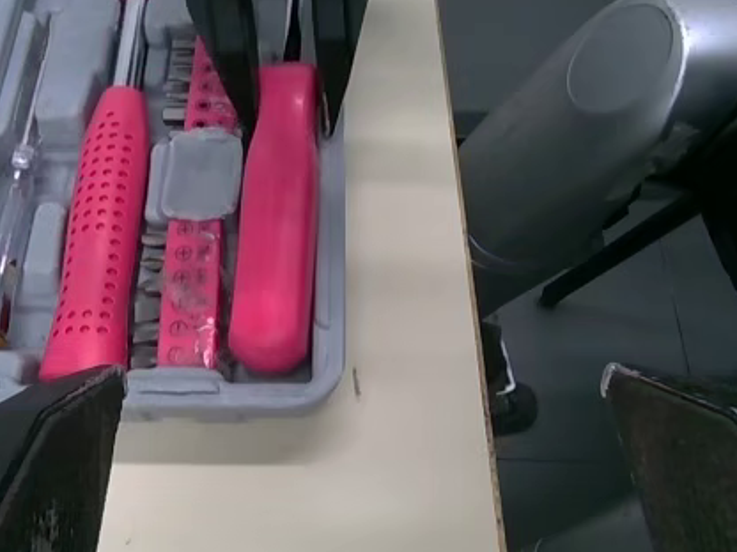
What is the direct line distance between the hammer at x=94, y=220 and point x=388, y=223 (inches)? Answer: Around 3.6 inches.
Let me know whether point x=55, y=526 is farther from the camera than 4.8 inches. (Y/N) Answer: N.
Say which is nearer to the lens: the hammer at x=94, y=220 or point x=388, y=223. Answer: The hammer at x=94, y=220.
